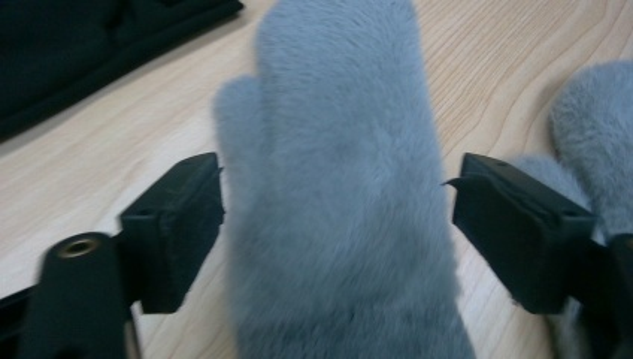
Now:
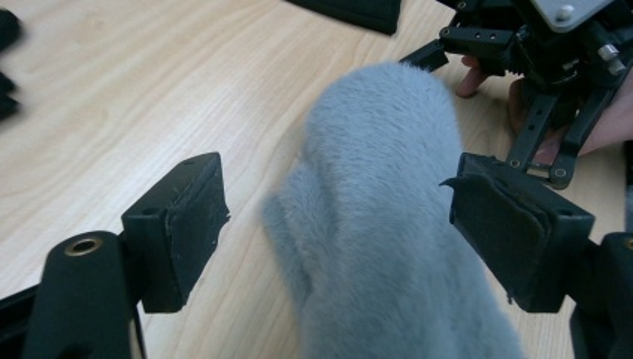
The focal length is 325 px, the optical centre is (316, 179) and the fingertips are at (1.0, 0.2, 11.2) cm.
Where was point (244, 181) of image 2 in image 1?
[476, 137]
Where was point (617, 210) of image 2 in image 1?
out of view
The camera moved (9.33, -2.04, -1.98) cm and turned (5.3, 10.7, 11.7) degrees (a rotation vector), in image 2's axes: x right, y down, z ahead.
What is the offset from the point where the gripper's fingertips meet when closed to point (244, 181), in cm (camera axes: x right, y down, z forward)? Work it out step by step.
Match in image 1: (476, 137)
Lens distortion: small
Corrected for the turn = (476, 137) rotated by (-5.3, -10.7, -11.7) degrees = (398, 146)
Parallax in x = 398 − 244 = 154 px
Pixels from centre = 398 − 316 = 82 px
Depth = (focal length × move right − pixels from centre × move ahead) / parallax = (325 × 9.33 − 82 × (-1.98)) / 154 = (3032.25 − (-162.36)) / 154 = 3194.61 / 154 = 20.7 cm
Right of the camera = (x − centre x) × depth / focal length = (244 − 316) × 20.7 / 325 = -4.6 cm
Down from the camera = (y − centre y) × depth / focal length = (181 − 179) × 20.7 / 325 = 0.1 cm
From the fingertips = (right, down, depth) − fingertips = (-4.6, 0.1, 20.7) − (1.0, 0.2, 11.2) = (-5.6, -0.1, 9.5) cm
Would closing now pinch that exact spot? no
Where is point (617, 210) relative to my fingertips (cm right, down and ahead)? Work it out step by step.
Match in image 1: out of view, so can't triangulate
Depth by eye ≈ 24.9 cm
Right of the camera ≈ 23.3 cm
Down from the camera ≈ 2.3 cm
From the fingertips = (right, down, depth) − fingertips = (23.3, 2.3, 24.9) − (1.0, 0.2, 11.2) = (22.3, 2.1, 13.7) cm
Would closing now pinch that exact spot? no
